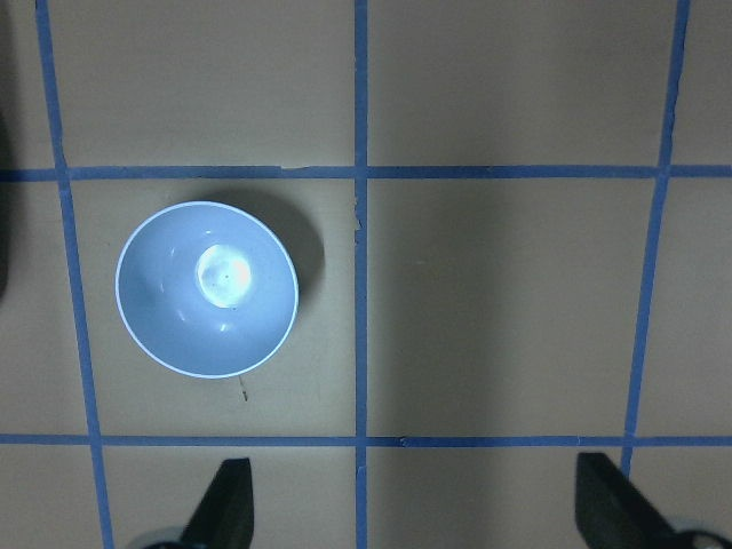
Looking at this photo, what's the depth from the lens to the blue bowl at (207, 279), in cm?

Approx. 44.5 cm.

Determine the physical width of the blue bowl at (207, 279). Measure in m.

Approx. 0.134 m.

